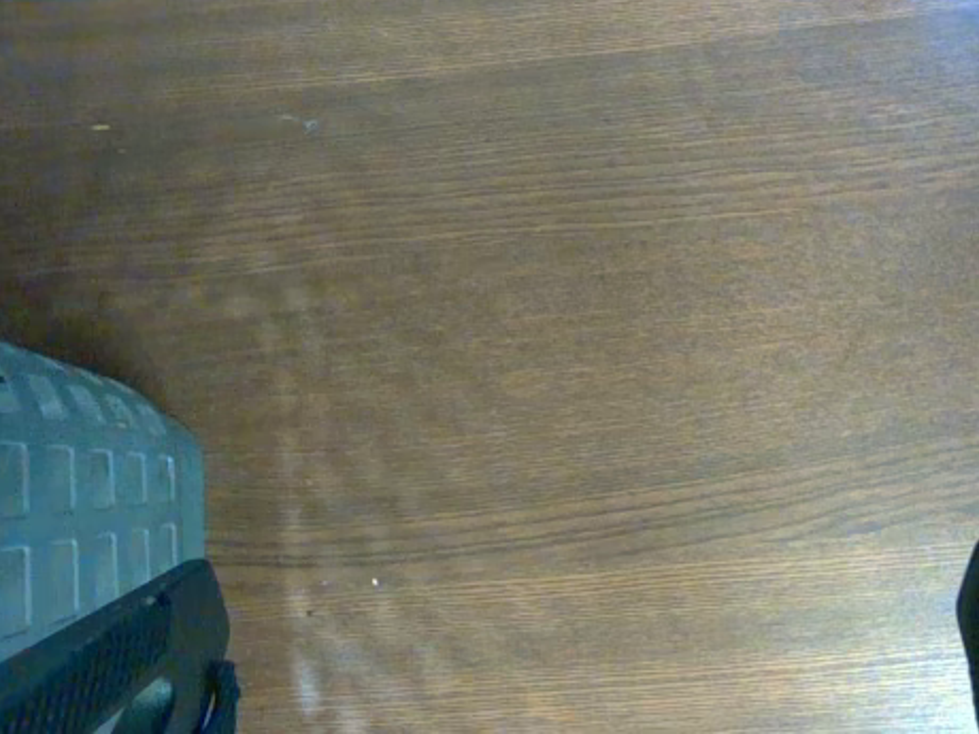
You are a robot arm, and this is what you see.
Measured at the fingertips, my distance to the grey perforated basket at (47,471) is 235 mm.
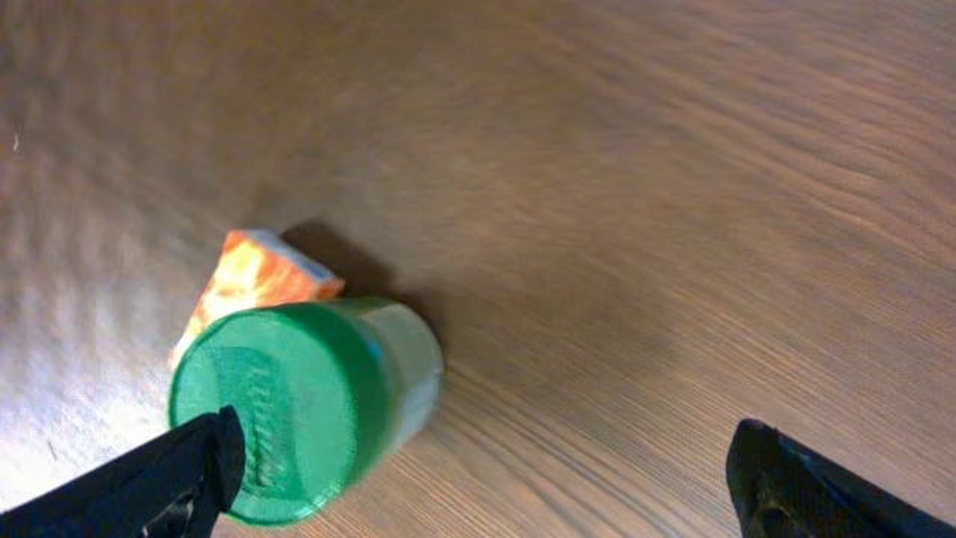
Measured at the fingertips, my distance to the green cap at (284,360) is 74 mm.
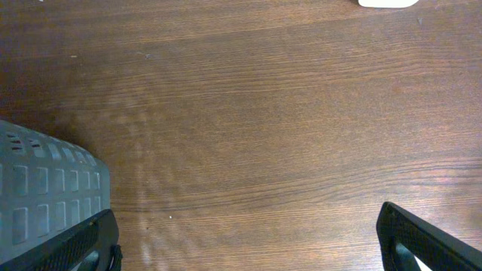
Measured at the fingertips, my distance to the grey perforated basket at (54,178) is 235 mm.
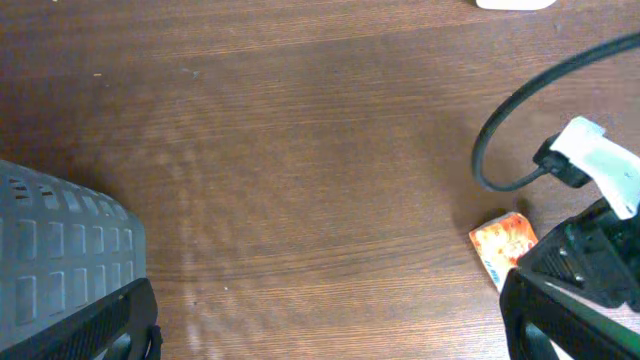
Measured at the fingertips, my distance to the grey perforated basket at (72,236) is 235 mm.
